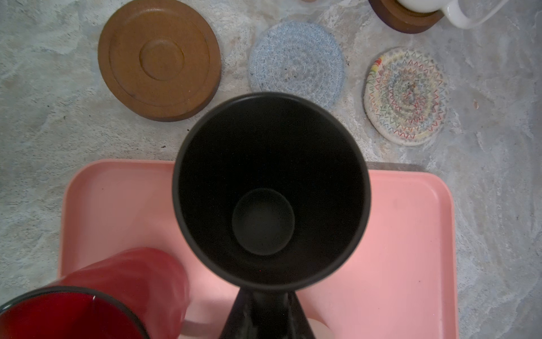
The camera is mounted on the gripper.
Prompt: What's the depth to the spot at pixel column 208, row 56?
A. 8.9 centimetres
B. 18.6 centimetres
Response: B.

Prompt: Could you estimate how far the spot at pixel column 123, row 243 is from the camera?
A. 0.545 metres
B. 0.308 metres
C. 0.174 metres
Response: C.

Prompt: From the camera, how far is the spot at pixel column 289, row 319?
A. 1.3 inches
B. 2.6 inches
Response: B.

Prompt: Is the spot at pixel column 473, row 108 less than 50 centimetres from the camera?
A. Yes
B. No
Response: A.

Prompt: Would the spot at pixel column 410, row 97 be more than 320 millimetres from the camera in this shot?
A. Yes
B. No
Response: B.

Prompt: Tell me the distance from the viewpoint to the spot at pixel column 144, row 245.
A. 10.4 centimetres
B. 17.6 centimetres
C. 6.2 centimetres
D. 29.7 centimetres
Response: B.

